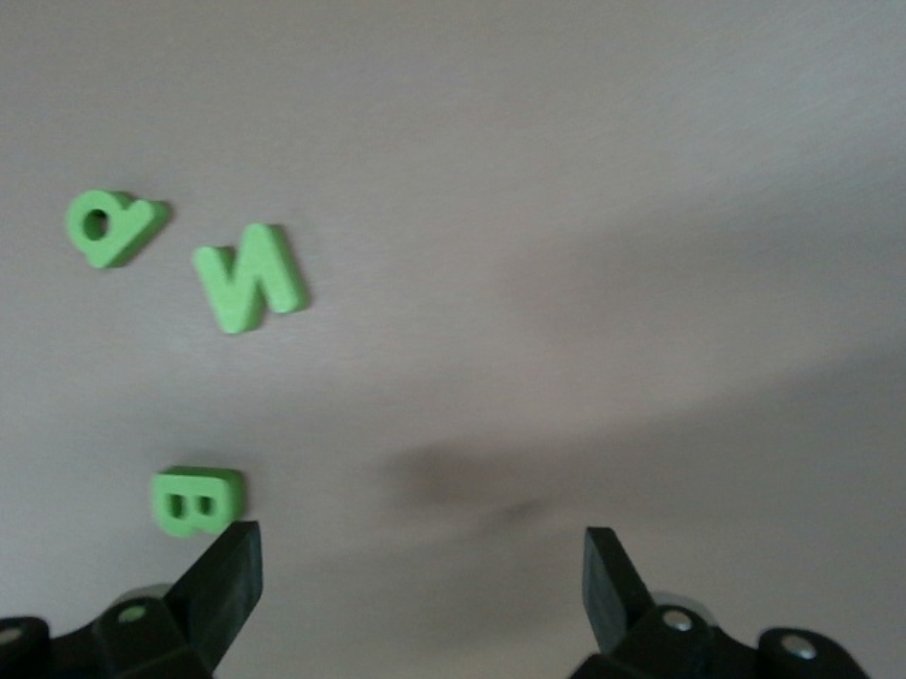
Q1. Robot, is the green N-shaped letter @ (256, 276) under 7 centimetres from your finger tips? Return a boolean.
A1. false

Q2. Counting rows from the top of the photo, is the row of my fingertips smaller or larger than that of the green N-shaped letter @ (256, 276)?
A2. larger

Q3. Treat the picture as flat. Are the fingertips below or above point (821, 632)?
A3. above

